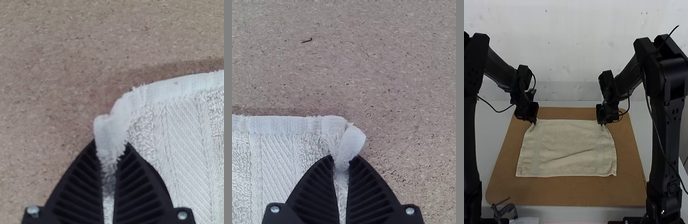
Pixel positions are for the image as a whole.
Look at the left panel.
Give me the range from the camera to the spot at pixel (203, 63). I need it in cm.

Depth: 12.5 cm.

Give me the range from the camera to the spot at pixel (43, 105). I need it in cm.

Depth: 12.1 cm.

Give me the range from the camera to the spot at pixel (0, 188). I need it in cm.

Depth: 12.3 cm.

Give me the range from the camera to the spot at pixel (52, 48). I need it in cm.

Depth: 12.0 cm.

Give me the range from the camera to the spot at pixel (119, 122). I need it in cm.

Depth: 12.3 cm.

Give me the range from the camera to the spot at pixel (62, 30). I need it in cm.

Depth: 11.9 cm.

